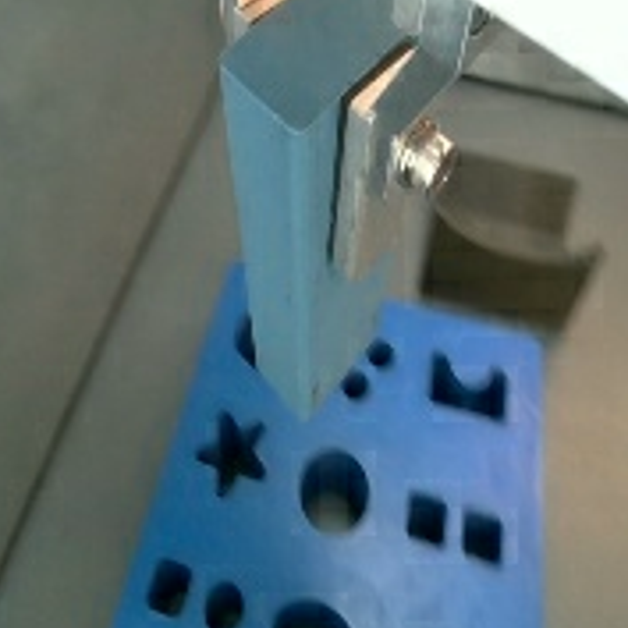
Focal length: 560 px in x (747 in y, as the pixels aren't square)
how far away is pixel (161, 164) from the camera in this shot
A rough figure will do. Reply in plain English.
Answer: Close to 52 cm.
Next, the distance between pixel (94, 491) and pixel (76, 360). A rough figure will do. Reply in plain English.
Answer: That's roughly 8 cm.
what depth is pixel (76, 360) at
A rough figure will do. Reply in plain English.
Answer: The depth is 42 cm.
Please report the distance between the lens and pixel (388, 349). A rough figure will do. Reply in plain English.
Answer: That's 39 cm.
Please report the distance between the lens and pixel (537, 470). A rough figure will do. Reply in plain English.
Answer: Somewhere near 35 cm.
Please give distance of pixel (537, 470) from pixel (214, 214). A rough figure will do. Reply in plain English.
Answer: My estimate is 31 cm.
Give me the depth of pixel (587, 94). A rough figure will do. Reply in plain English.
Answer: Around 59 cm.
